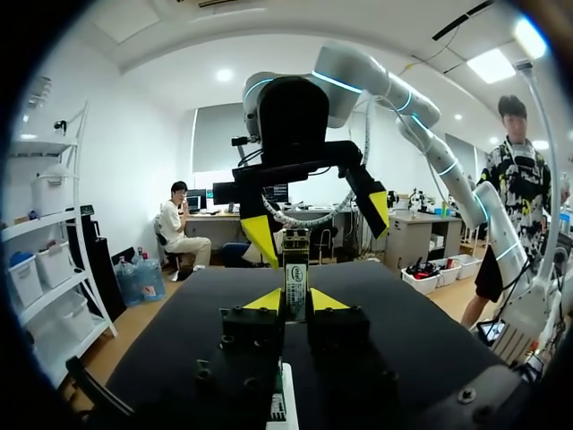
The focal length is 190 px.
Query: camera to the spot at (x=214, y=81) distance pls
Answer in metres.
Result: ~1.87 m
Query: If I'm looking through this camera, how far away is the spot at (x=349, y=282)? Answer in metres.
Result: ~0.53 m
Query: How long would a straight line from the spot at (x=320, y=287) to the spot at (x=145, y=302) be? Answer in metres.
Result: ~1.87 m
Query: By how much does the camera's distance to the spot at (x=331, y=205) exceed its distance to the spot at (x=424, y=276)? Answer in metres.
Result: ~1.36 m
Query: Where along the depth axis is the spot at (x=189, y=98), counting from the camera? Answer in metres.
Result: ~2.16 m
